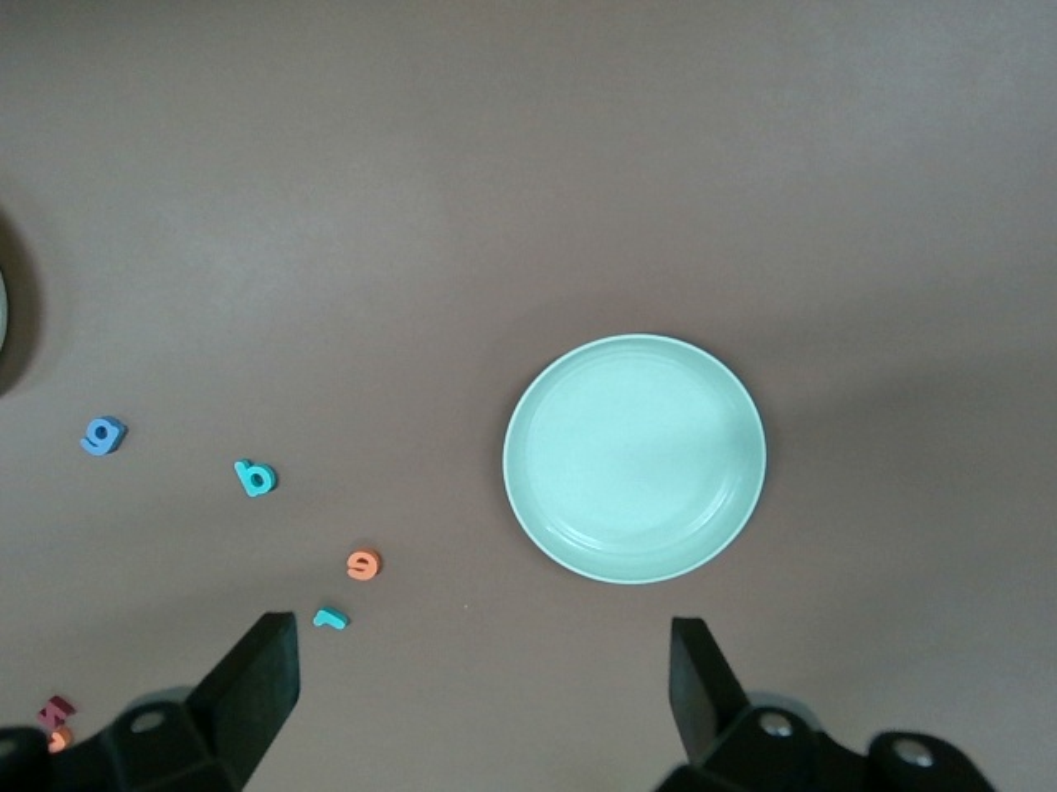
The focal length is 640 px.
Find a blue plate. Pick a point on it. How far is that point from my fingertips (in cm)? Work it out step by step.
Where the fingertips would meet: at (490, 631), depth ≈ 16.4 cm
Blue plate: at (636, 449), depth ≈ 50.5 cm
Ahead = object depth − fingertip depth = 50.5 − 16.4 = 34.1 cm
Right of the fingertips ≈ 9.3 cm
Down from the fingertips ≈ -2.0 cm
Straight-line distance = √(ahead² + right² + down²) = √(34.1² + 9.3² + (-2.0)²) = 35.4 cm
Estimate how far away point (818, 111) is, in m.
0.450
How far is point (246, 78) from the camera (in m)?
0.460
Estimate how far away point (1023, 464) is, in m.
0.497
